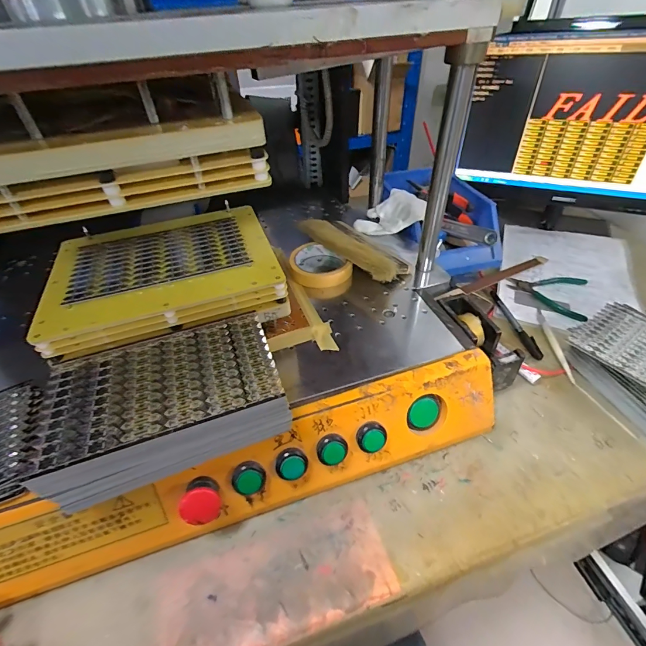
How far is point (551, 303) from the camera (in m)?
0.59
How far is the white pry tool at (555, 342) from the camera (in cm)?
51.0
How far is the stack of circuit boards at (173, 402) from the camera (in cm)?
31.8
